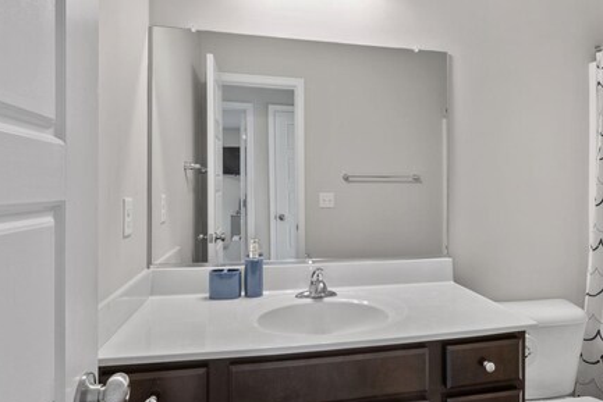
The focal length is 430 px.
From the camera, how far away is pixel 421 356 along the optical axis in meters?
1.18

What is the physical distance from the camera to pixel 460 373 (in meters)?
1.19

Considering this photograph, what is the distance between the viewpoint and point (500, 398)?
1222mm

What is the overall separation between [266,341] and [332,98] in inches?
39.1

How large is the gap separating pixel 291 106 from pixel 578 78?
1366mm

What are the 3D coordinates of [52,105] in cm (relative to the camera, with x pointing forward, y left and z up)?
(62, 33, 13)

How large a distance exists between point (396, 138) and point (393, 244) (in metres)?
0.44

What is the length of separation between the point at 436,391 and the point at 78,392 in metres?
0.90

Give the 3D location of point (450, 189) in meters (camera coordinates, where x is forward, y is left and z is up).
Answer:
(1.80, -0.65, 0.05)

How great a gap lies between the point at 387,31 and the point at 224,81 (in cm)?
71

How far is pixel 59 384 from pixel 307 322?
931mm

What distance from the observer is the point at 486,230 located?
1828 mm

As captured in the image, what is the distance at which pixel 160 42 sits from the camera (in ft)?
5.30

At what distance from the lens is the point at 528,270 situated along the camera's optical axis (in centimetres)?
187

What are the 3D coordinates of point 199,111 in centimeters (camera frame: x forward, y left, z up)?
(165, 37, 34)

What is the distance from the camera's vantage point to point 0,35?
49 centimetres

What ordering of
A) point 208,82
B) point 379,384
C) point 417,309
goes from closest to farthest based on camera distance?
point 379,384, point 417,309, point 208,82

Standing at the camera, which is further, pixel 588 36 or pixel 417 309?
pixel 588 36

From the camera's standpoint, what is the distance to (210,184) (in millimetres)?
1665

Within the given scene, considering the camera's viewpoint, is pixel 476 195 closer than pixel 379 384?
No

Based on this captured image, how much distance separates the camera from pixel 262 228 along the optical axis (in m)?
1.70

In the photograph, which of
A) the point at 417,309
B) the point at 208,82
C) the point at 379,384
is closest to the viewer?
the point at 379,384

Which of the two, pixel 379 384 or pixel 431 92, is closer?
pixel 379 384
